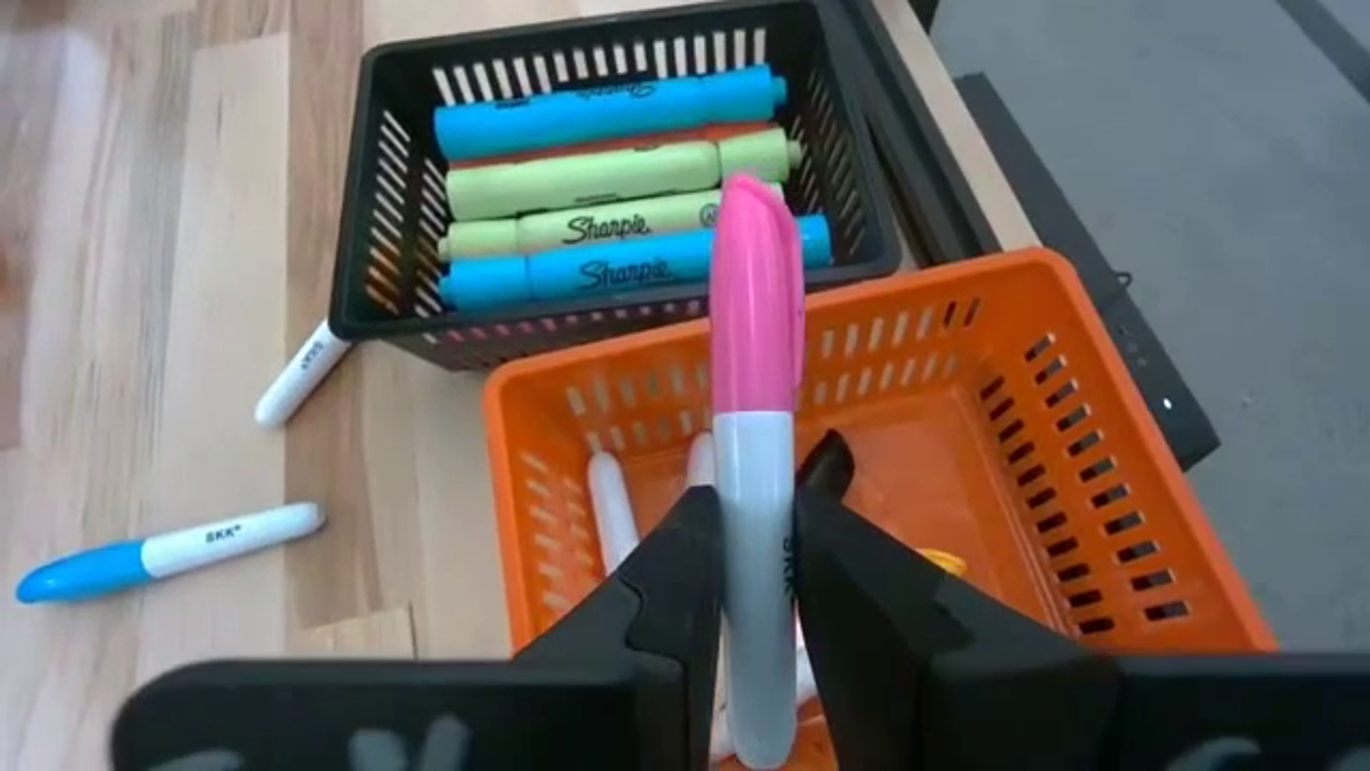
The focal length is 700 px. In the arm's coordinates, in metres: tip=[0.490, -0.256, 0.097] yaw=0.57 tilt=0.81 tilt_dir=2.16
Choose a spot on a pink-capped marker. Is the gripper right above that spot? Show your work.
Pink-capped marker: at (754, 407)
Spot straight below the gripper: (754, 506)
Offset right in the image: about 0.000 m
Offset up in the image: about 0.011 m
Image right, in the arm's axes = (cos(yaw), sin(yaw)) = (cos(0.57), sin(0.57)) = (0.842, 0.540)
Image up, in the arm's axes = (-sin(yaw), cos(yaw)) = (-0.540, 0.842)
Move = offset right * image right + offset up * image up = 0.000 * (0.842, 0.540) + 0.011 * (-0.540, 0.842) = (-0.006, 0.009) m
New position = tip + move = (0.490, -0.256) + (-0.006, 0.009) = (0.484, -0.247) m
Length of the move = sqrt((-0.006)^2 + 0.009^2) = 0.011 m
Lined up (within 0.02 m)? 0.011 < 0.02, so yes
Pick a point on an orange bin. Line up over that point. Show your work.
Orange bin: at (1071, 463)
Spot straight below the gripper: (754, 506)
Offset right in the image: about 0.090 m
Offset up in the image: about 0.031 m
Image right, in the arm's axes = (cos(yaw), sin(yaw)) = (cos(0.57), sin(0.57)) = (0.842, 0.540)
Image up, in the arm's axes = (-sin(yaw), cos(yaw)) = (-0.540, 0.842)
Move = offset right * image right + offset up * image up = 0.090 * (0.842, 0.540) + 0.031 * (-0.540, 0.842) = (0.059, 0.075) m
New position = tip + move = (0.490, -0.256) + (0.059, 0.075) = (0.549, -0.181) m
Length of the move = sqrt(0.059^2 + 0.075^2) = 0.095 m
Already lined up (within 0.02 m)? 0.095 >= 0.02, so no
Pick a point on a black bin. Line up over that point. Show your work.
Black bin: at (407, 159)
Spot straight below the gripper: (754, 506)
Offset right in the image: about -0.105 m
Offset up in the image: about 0.140 m
Image right, in the arm's axes = (cos(yaw), sin(yaw)) = (cos(0.57), sin(0.57)) = (0.842, 0.540)
Image up, in the arm's axes = (-sin(yaw), cos(yaw)) = (-0.540, 0.842)
Move = offset right * image right + offset up * image up = -0.105 * (0.842, 0.540) + 0.140 * (-0.540, 0.842) = (-0.164, 0.061) m
New position = tip + move = (0.490, -0.256) + (-0.164, 0.061) = (0.326, -0.195) m
Length of the move = sqrt((-0.164)^2 + 0.061^2) = 0.175 m
Already lined up (within 0.02 m)? 0.175 >= 0.02, so no
